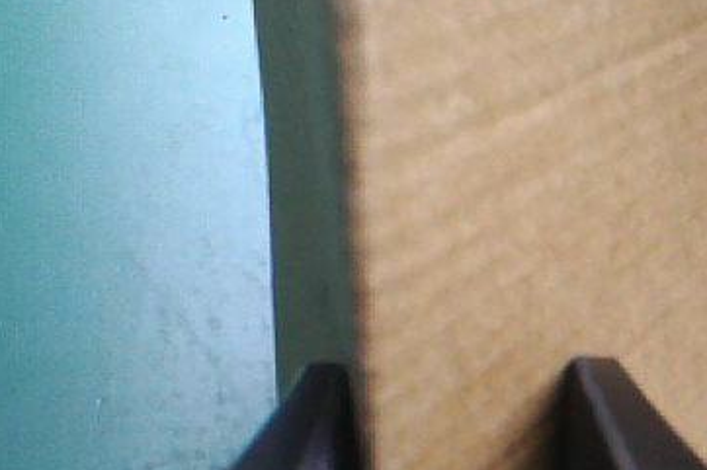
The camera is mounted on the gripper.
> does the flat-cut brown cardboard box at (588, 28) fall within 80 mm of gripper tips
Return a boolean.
true
